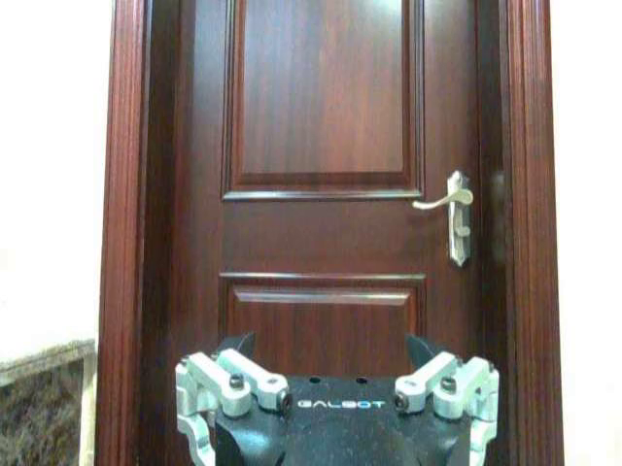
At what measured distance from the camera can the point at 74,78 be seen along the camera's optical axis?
662mm

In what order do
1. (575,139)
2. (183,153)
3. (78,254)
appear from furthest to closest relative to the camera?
(183,153) → (78,254) → (575,139)

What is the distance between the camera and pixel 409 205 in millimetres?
683

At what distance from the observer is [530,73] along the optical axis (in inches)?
22.33

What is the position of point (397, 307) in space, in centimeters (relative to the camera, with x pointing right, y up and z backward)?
(16.9, -11.3, -67.4)

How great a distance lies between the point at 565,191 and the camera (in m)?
0.565

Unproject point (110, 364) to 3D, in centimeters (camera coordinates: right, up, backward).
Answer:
(-39.3, -18.2, -59.4)

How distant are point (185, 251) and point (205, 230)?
2.31 inches

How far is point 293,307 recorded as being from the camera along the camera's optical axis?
27.17 inches

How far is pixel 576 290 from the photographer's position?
1.813 feet

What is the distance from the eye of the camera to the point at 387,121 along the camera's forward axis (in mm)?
699

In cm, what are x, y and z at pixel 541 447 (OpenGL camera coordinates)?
(37.1, -26.2, -52.3)

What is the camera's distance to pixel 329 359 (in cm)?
67.9

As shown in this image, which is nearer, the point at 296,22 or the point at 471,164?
the point at 471,164

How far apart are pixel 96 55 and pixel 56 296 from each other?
1.249 ft

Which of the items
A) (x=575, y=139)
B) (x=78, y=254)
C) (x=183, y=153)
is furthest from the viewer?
(x=183, y=153)

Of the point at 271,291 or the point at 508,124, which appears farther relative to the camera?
the point at 271,291

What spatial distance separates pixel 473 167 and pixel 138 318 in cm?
72.1

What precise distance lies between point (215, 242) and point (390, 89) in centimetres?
46.7

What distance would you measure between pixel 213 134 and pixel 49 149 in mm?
332

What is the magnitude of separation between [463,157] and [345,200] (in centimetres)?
26.0

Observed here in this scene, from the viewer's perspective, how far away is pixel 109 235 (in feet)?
1.995

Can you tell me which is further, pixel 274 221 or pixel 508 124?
pixel 274 221
